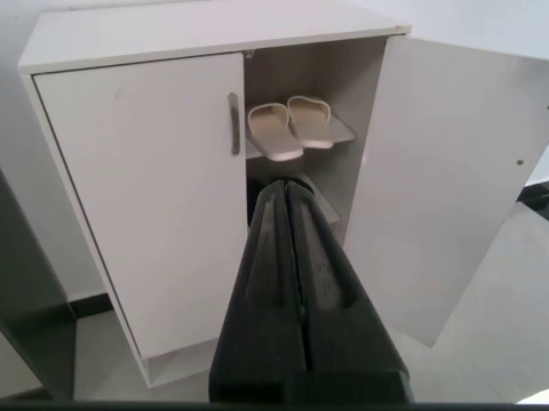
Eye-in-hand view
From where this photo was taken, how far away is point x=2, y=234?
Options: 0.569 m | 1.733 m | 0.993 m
0.569 m
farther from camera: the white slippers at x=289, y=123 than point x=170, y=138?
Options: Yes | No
Yes
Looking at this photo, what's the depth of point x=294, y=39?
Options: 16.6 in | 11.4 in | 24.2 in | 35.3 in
16.6 in
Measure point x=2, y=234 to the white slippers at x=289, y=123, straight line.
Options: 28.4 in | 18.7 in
18.7 in
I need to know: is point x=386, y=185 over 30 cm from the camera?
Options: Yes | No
Yes
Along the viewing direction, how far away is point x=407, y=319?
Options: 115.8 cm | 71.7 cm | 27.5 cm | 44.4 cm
71.7 cm
